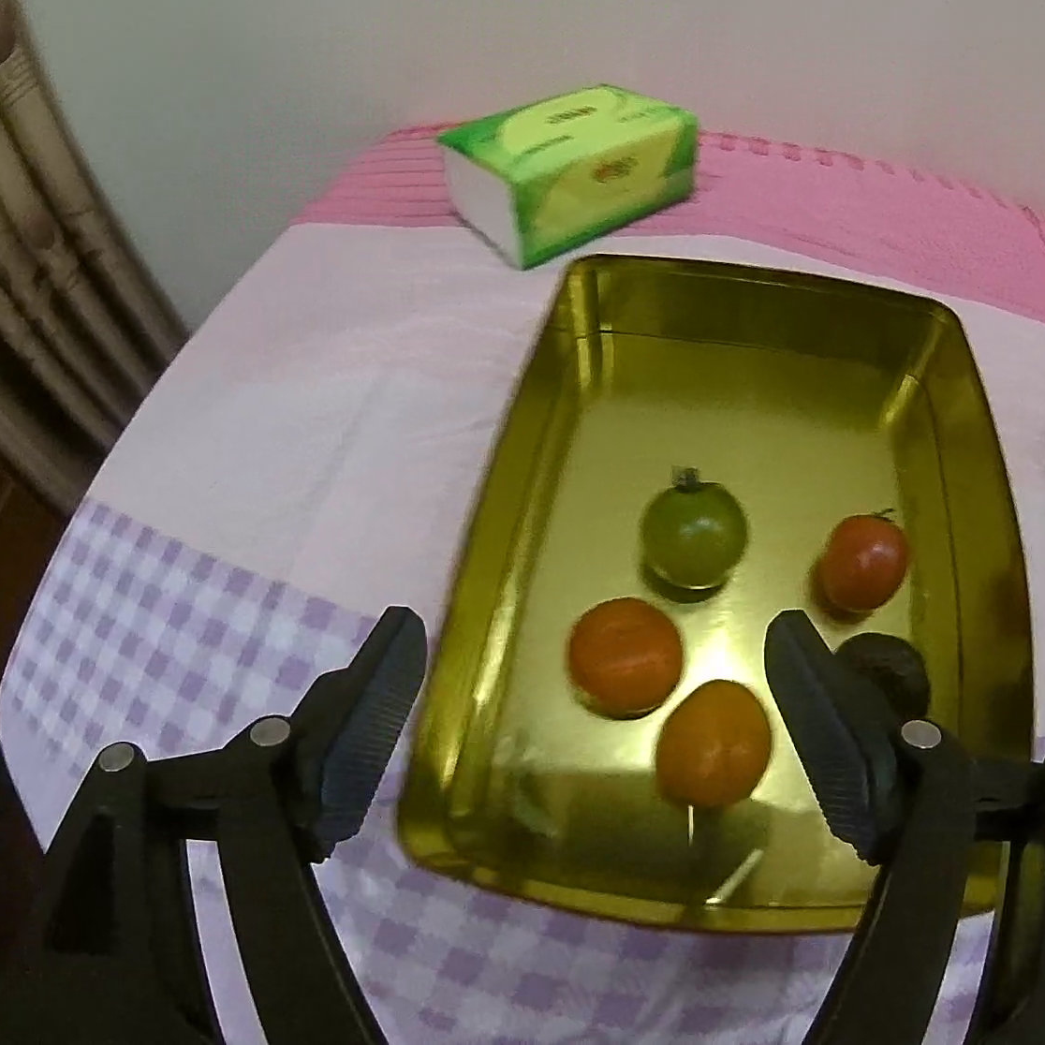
If I want a cropped picture showing the green tissue pack located at (545, 176) without the red tomato located at (862, 565), should I cut from the left or right side? Return JSON.
Answer:
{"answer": "right"}
Approaching the green tomato located at (691, 522) to sweep it over to the red tomato located at (862, 565): come at it from the left or right, in camera terms? Return JSON.
Answer:
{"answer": "left"}
Which of the green tomato located at (691, 522) or the green tissue pack located at (545, 176) has the larger y coordinate if y increases upward in the image? Return JSON.
Answer:
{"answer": "the green tissue pack"}
In a camera frame with z pointing forward, is the z-offset from the green tomato located at (691, 522) to the green tissue pack located at (545, 176) positive or negative? Return JSON.
Answer:
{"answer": "positive"}
Suppose the image is a map with north at the top. Is the red tomato located at (862, 565) north of the orange located at (717, 734)? Return JSON.
Answer:
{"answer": "yes"}
To get the green tissue pack located at (545, 176) sharp after focusing on the green tomato located at (691, 522), would the focus have to move closer in? Return JSON.
Answer:
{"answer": "no"}
